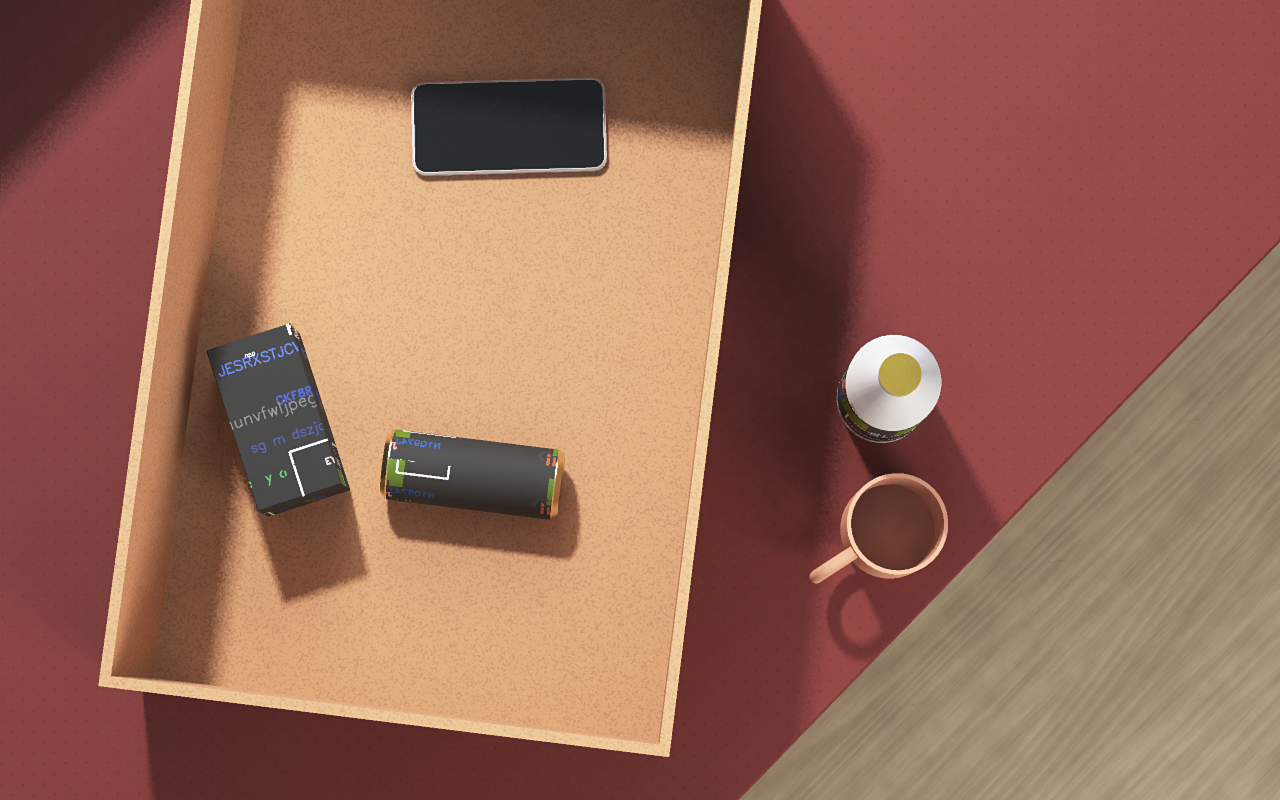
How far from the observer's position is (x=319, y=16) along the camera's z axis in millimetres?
2797

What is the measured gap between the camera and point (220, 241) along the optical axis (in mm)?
2784

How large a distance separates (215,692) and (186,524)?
0.841 ft

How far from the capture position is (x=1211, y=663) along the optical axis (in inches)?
140.96

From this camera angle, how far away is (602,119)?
2782 mm

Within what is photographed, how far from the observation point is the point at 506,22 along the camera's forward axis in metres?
2.797

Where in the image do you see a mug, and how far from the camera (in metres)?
(890, 528), 2.764 metres

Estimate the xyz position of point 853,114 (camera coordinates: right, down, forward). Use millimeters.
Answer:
(163, -218, 2794)

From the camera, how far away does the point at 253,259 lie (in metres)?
2.782

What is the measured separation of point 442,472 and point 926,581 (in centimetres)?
37.6

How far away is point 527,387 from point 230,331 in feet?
0.755

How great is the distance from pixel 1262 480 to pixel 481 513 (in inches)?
43.55

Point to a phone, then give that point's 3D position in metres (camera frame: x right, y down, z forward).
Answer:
[508, 126], at (-0.100, -0.208, 2.782)

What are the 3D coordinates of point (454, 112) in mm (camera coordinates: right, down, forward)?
(-141, -219, 2783)

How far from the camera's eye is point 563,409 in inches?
109.16

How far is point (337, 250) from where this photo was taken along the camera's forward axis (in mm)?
2783
